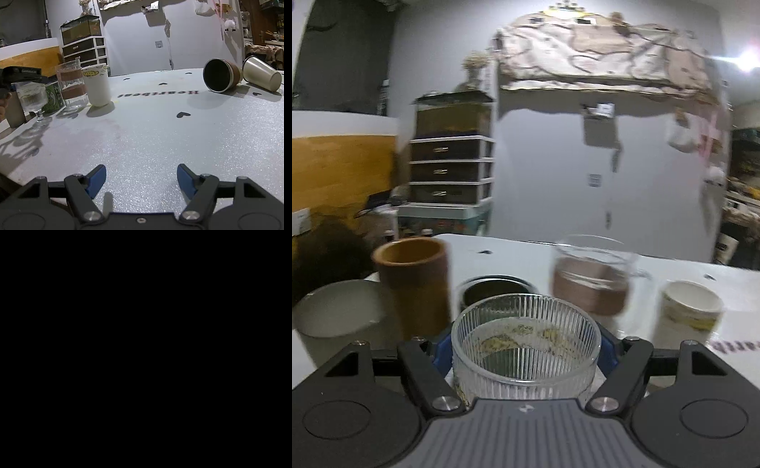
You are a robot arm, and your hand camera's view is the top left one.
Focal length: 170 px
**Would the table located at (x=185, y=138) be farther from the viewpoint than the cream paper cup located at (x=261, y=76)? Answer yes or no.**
no

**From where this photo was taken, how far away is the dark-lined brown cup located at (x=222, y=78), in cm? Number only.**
36.7

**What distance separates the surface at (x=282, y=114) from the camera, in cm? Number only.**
22.7

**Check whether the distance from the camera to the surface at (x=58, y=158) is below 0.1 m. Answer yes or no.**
no

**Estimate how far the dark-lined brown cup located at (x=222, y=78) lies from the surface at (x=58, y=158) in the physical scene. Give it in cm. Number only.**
38.0

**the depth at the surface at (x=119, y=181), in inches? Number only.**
6.6

